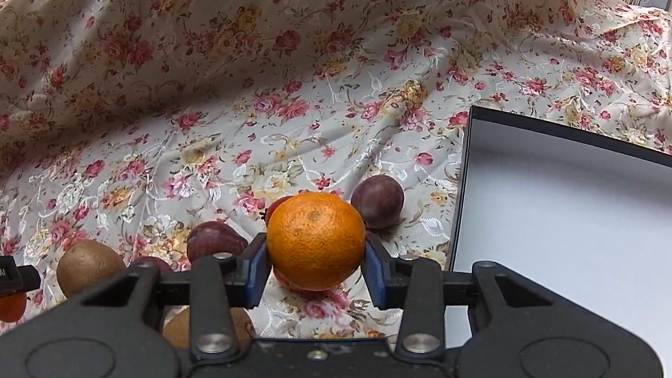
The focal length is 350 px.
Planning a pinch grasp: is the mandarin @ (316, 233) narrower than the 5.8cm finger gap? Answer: yes
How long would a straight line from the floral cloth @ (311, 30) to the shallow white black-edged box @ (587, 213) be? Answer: ~30.2cm
